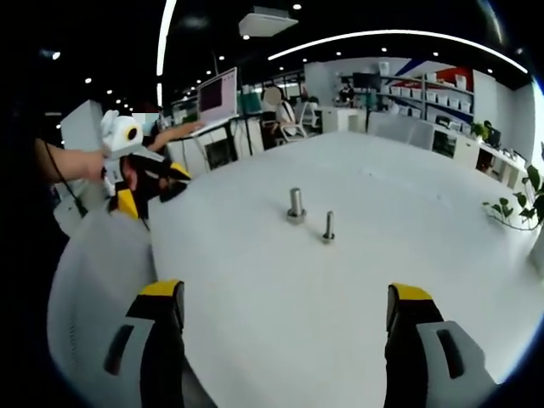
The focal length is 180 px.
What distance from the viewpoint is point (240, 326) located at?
182 mm

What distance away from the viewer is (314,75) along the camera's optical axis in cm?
343.0

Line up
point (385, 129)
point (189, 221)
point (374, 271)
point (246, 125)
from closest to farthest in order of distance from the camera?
point (374, 271) < point (189, 221) < point (385, 129) < point (246, 125)

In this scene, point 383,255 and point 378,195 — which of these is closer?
point 383,255

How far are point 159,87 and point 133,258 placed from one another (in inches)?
196.19

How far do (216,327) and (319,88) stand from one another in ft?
15.13

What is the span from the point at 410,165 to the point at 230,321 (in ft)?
2.33

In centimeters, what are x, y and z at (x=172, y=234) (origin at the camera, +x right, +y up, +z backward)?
(-23.3, -5.8, -35.0)

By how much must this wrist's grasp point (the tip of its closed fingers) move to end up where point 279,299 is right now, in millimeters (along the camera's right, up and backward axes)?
(-3, -56, -86)

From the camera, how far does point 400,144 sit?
775mm

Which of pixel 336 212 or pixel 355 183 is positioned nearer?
pixel 336 212

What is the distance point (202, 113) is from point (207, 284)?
3.094ft

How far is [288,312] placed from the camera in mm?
195

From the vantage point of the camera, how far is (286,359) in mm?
143

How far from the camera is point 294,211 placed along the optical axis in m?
0.33

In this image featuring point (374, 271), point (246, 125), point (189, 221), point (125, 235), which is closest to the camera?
point (374, 271)

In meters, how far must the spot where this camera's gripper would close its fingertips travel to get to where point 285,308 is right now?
0.10

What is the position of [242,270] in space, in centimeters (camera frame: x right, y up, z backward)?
(-5.3, -9.5, -25.8)

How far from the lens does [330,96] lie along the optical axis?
11.482 feet

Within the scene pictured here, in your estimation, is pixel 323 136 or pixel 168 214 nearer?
pixel 168 214

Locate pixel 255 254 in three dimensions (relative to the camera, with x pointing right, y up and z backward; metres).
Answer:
(-0.037, -0.075, -0.283)

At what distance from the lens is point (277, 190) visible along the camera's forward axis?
1.494 ft

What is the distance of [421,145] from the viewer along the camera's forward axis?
0.72 m

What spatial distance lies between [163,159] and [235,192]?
222 mm

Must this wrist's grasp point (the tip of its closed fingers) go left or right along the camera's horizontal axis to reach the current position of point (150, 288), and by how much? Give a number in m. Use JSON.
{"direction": "left", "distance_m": 0.078}

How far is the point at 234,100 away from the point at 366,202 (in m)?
0.68

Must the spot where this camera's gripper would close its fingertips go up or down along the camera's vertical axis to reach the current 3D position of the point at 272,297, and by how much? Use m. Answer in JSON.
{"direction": "down", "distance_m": 0.055}
